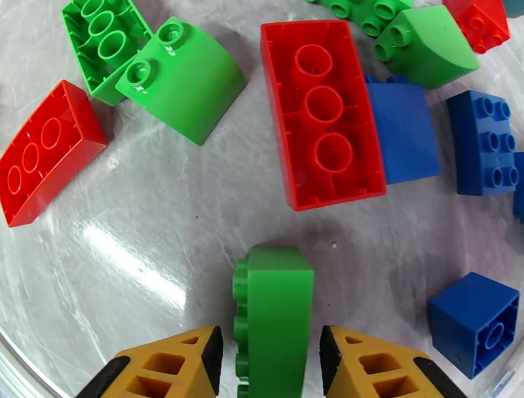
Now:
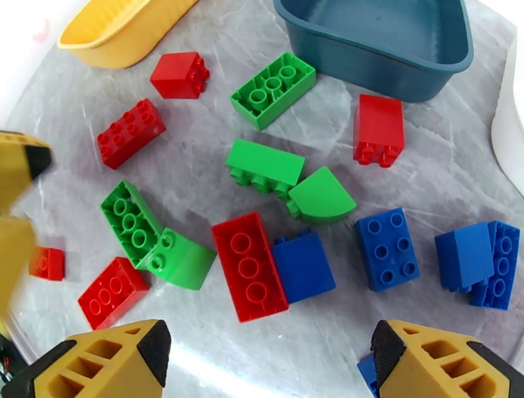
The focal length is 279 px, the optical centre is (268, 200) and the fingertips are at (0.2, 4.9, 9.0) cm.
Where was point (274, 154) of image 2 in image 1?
out of view
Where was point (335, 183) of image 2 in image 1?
[456, 28]
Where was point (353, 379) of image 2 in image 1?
[415, 323]
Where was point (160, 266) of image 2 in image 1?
[143, 81]
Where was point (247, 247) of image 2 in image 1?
[326, 69]
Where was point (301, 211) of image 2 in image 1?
[421, 41]
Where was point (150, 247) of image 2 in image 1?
[129, 57]
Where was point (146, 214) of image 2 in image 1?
[134, 6]
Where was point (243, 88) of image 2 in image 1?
out of view
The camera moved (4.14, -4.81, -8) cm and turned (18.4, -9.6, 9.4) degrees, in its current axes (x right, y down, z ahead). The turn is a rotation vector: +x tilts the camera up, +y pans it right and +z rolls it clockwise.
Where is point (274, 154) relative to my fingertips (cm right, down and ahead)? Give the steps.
Same point in image 1: out of view, so can't triangulate
Depth by eye ≈ 17.2 cm
Right of the camera = (x − centre x) × depth ÷ focal length = (274 − 268) × 17.2 ÷ 279 = 0.4 cm
Down from the camera = (y − centre y) × depth ÷ focal length = (154 − 200) × 17.2 ÷ 279 = -2.8 cm
From the fingertips = (right, down, depth) − fingertips = (0.4, -2.8, 17.2) − (0.2, 4.9, 9.0) = (0.2, -7.7, 8.2) cm
Between the fingers? no
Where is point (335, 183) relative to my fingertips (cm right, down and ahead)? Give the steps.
Same point in image 1: (456, 28)
Lens distortion: too large to triangulate
Depth by eye ≈ 16.2 cm
Right of the camera = (x − centre x) × depth ÷ focal length = (335 − 268) × 16.2 ÷ 279 = 3.9 cm
Down from the camera = (y − centre y) × depth ÷ focal length = (183 − 200) × 16.2 ÷ 279 = -1.0 cm
From the fingertips = (right, down, depth) − fingertips = (3.9, -1.0, 16.2) − (0.2, 4.9, 9.0) = (3.7, -5.9, 7.2) cm
Between the fingers? no
